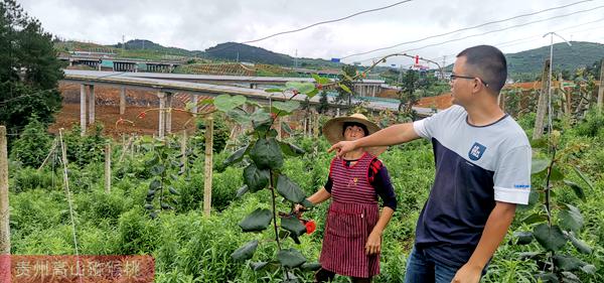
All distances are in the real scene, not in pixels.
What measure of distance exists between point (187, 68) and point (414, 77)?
4540 centimetres

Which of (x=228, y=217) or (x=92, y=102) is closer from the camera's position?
(x=228, y=217)

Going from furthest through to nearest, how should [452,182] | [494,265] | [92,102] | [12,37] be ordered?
1. [92,102]
2. [12,37]
3. [494,265]
4. [452,182]

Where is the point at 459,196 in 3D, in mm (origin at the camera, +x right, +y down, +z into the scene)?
(546, 192, 1582)

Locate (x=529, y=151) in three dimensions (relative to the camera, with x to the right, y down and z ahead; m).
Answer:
(0.72, 0.03, 1.44)

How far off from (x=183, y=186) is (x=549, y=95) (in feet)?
14.0

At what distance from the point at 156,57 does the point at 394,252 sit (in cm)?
7457

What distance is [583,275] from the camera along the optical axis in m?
2.68

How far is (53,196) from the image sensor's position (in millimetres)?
7113

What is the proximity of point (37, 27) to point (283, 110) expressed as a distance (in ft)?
94.1

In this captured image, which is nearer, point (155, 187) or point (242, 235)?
point (242, 235)

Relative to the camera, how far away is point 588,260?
2750 millimetres

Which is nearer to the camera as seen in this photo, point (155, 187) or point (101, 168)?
point (155, 187)

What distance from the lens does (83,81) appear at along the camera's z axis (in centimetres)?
3303

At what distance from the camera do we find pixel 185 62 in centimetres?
6994

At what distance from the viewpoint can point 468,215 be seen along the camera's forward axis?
158 centimetres

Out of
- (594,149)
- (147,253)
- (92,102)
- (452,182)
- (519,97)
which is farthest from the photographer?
(92,102)

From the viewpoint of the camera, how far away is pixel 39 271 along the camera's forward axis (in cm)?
306

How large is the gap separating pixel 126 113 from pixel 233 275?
144 feet

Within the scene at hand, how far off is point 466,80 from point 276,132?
70 cm

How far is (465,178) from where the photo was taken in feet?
5.09

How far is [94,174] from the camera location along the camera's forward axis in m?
9.11

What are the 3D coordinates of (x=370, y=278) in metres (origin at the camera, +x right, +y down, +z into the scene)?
(0.36, 0.72, 2.39)
